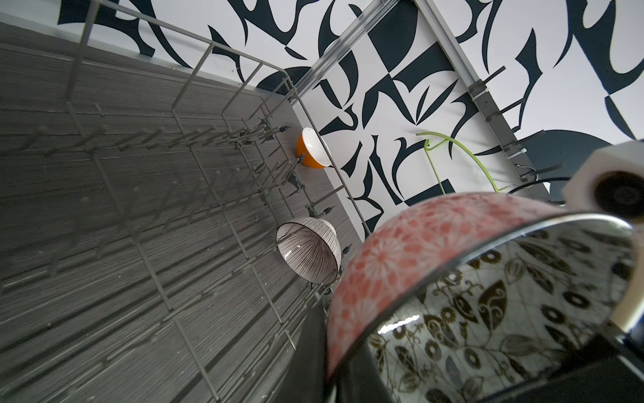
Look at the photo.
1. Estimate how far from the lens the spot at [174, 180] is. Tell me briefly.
33.3 cm from the camera.
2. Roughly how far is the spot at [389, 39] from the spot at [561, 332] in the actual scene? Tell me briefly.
Around 70.5 cm, point to point.
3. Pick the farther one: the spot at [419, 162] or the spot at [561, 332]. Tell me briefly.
Farther: the spot at [419, 162]
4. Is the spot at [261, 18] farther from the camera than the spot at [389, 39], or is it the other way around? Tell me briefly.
The spot at [389, 39] is the more distant one.
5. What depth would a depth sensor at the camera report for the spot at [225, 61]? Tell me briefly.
Estimated at 52.4 cm.
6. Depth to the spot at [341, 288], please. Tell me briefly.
Approximately 8.4 cm.
